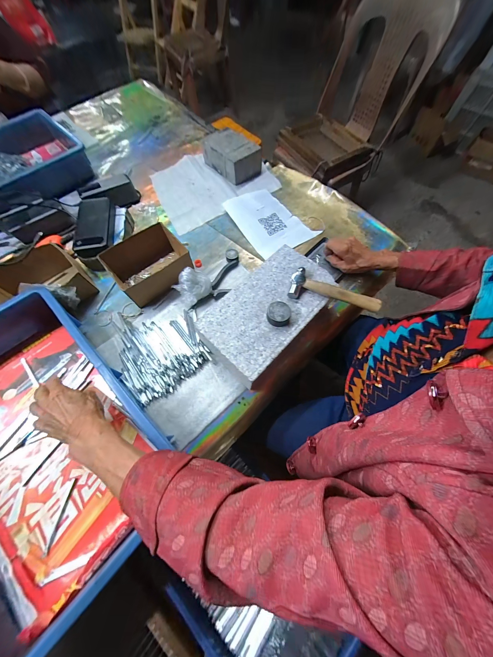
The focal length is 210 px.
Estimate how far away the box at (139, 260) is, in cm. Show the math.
Opposite edges: (118, 285), (177, 239)
Real size across the view ≈ 16.4 cm
Size in pixels = sqrt((177 - 118)^2 + (285 - 239)^2) = 75 px
Distance from the camera = focal length * real size / size in pixels = 210 * 16.4 / 75 = 45.9 cm
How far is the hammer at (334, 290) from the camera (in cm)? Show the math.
Opposite edges: (290, 286), (381, 302)
Real size across the view ≈ 15.9 cm
Size in pixels = sqrt((381 - 290)^2 + (302 - 286)^2) = 92 px
Distance from the camera = focal length * real size / size in pixels = 210 * 15.9 / 92 = 36.3 cm
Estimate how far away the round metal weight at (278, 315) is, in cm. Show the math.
Opposite edges: (278, 301), (278, 327)
Real size across the view ≈ 4.4 cm
Size in pixels = 327 - 301 = 26 px
Distance from the camera = focal length * real size / size in pixels = 210 * 4.4 / 26 = 35.5 cm
